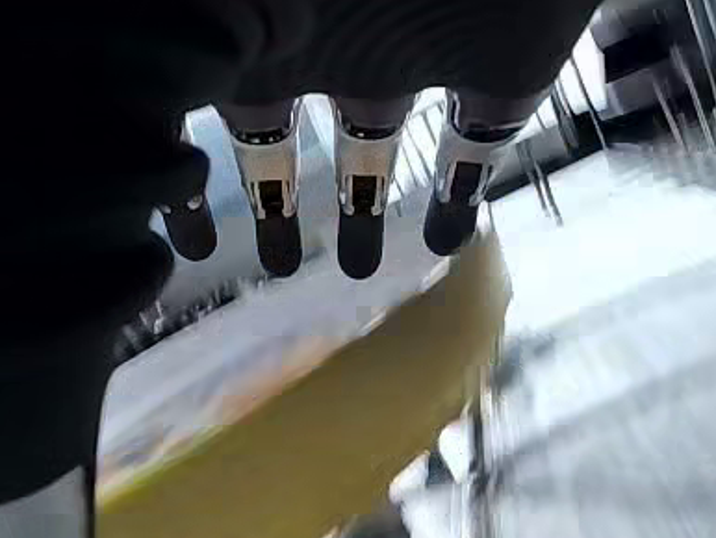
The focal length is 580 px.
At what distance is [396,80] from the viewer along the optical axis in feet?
0.280

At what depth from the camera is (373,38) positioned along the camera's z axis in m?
0.075

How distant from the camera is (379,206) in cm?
14.7

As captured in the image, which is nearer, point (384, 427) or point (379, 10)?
point (379, 10)

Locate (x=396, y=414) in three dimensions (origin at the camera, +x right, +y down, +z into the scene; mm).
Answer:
(8, 30, 117)

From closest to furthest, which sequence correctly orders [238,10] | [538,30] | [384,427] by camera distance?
1. [238,10]
2. [538,30]
3. [384,427]

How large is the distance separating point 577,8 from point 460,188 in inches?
2.48

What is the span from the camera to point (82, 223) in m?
0.052

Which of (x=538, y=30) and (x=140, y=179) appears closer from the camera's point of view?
(x=140, y=179)

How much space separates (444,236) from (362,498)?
0.072 m

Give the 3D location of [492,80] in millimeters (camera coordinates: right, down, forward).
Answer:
(20, -27, 93)

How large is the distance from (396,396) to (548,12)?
2.79 inches

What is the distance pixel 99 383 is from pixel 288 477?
56 mm

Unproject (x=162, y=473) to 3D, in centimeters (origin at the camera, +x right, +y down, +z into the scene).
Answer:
(-3.9, 4.1, 11.2)

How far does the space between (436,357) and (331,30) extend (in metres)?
0.074

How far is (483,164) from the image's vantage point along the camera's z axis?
0.445 ft

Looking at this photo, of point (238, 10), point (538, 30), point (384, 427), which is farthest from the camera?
point (384, 427)

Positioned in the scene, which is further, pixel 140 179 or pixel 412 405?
pixel 412 405

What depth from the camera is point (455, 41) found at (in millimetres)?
80

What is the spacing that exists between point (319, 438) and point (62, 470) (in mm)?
56

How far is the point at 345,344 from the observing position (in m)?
0.119

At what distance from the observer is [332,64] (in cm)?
7.9

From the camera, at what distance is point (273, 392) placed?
0.118 metres
